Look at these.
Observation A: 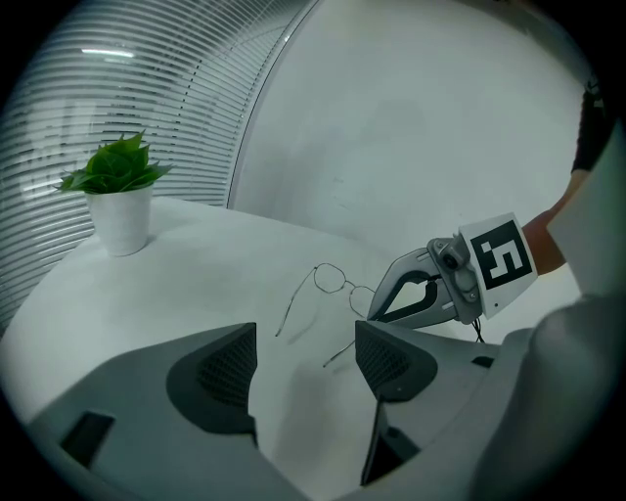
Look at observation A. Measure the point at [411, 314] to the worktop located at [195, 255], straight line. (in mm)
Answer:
approx. 319 mm
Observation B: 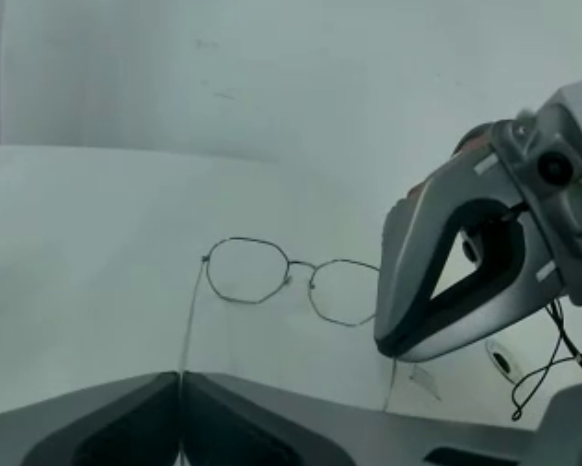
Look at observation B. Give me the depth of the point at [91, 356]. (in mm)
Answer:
approx. 108 mm
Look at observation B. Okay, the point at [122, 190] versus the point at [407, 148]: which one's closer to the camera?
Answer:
the point at [122, 190]
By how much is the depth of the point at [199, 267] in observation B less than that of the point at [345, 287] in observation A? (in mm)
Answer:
78 mm
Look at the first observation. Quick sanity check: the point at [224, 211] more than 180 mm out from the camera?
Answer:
yes
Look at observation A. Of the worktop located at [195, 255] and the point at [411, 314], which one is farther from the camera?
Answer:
the worktop located at [195, 255]
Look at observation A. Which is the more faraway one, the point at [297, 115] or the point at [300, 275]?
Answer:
the point at [297, 115]
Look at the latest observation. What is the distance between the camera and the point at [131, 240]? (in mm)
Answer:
approx. 197 mm
